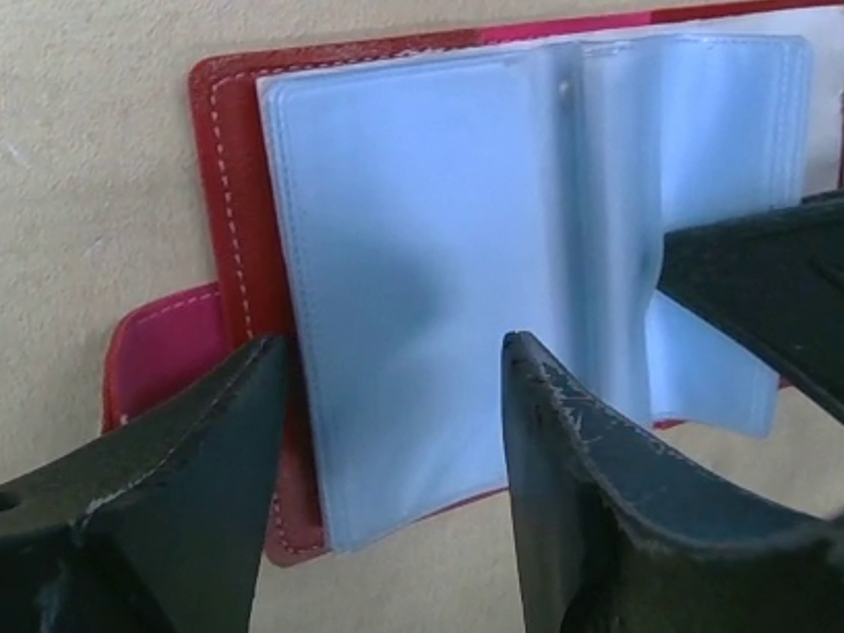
Question: How far is the card holder located at column 474, row 197 displaced sideways from the gripper fingers, in inches?
Answer: It's 0.6 inches right.

Question: how far in front of the tool tip is the card holder located at column 474, row 197, along the approach
[inches]
Answer: Approx. 1.2 inches.

